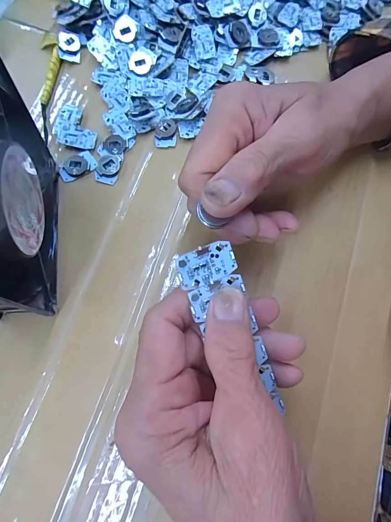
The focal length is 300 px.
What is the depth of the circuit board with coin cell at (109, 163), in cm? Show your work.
Opposite edges: (106, 150), (98, 182)
Real size ≈ 2.6 cm
Apparent size = sqrt((106 - 98)^2 + (182 - 150)^2) = 33 px
Distance = focal length * real size / apparent size = 300 * 2.6 / 33 = 23.6 cm
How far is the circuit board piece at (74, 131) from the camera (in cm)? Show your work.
Opposite edges: (75, 106), (75, 149)
Real size ≈ 3.5 cm
Apparent size = 149 - 106 = 43 px
Distance = focal length * real size / apparent size = 300 * 3.5 / 43 = 24.4 cm
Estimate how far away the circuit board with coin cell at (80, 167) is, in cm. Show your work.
Opposite edges: (59, 174), (94, 157)
Real size ≈ 3.1 cm
Apparent size = sqrt((94 - 59)^2 + (174 - 157)^2) = 39 px
Distance = focal length * real size / apparent size = 300 * 3.1 / 39 = 23.8 cm
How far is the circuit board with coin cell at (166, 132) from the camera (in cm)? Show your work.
Opposite edges: (166, 120), (166, 148)
Real size ≈ 2.3 cm
Apparent size = 148 - 120 = 28 px
Distance = focal length * real size / apparent size = 300 * 2.3 / 28 = 24.6 cm
